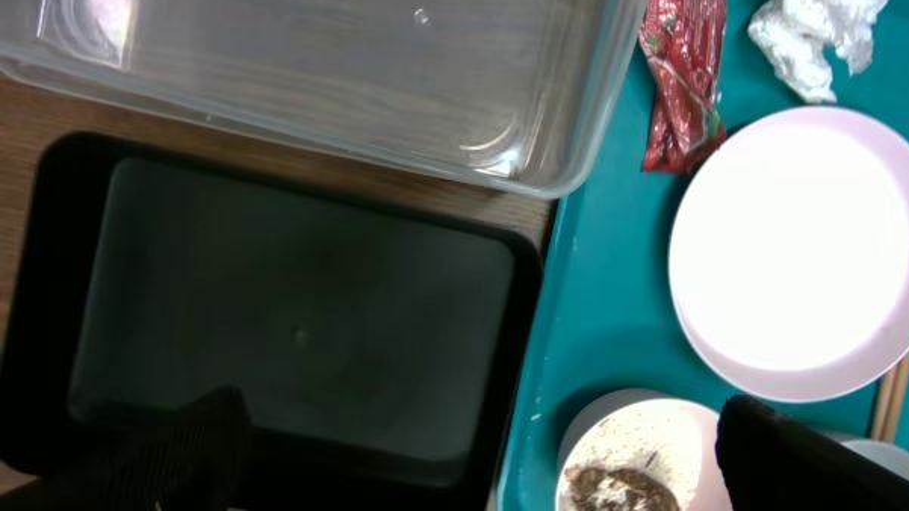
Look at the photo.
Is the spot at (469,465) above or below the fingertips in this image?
Below.
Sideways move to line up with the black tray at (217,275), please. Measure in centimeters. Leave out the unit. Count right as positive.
-16.5
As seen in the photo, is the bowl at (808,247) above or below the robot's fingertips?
Above.
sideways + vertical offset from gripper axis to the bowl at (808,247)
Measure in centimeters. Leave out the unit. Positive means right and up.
(21.5, -7.4)
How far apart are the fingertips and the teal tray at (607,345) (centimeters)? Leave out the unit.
24.3
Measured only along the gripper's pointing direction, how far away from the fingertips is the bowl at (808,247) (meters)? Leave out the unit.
0.218
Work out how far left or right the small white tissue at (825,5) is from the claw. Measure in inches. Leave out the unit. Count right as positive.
7.7
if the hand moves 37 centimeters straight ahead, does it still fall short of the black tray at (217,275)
No.
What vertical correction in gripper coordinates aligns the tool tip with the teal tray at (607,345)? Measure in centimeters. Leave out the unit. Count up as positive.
-13.2
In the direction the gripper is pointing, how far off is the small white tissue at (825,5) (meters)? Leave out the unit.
0.242
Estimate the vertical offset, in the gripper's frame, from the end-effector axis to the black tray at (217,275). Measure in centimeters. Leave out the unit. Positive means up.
-8.1
